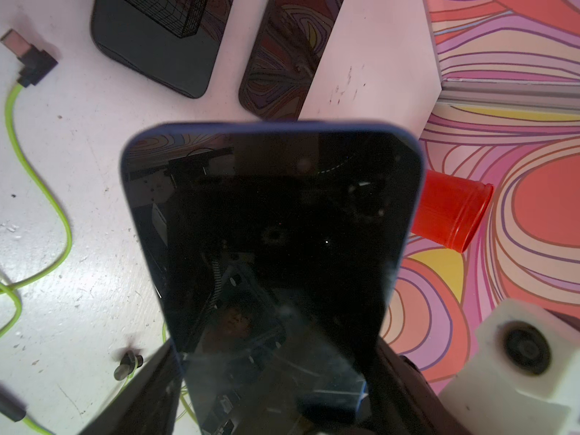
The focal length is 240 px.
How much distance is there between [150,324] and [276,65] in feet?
0.819

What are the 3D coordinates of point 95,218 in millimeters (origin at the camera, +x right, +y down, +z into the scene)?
(-135, 0, 157)

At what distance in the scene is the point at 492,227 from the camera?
48.8 centimetres

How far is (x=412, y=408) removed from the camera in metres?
0.064

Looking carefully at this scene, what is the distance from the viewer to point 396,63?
359 millimetres

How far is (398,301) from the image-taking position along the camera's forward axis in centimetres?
55.6

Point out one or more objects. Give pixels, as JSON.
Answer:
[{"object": "phone", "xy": [270, 232]}]

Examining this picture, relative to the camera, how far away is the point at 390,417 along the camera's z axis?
7.6 cm

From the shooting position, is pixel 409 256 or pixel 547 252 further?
pixel 409 256

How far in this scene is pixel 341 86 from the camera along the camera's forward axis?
29.2 centimetres

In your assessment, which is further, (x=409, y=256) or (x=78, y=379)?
(x=409, y=256)

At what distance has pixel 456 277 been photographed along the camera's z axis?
19.85 inches

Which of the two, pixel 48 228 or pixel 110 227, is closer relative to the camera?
pixel 48 228

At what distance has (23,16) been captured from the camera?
0.105 metres

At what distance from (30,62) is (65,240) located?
0.097 m

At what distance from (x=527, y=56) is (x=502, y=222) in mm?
258

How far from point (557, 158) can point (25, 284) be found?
714 mm

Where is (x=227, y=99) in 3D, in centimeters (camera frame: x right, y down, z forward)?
(-5.2, -9.2, 19.6)
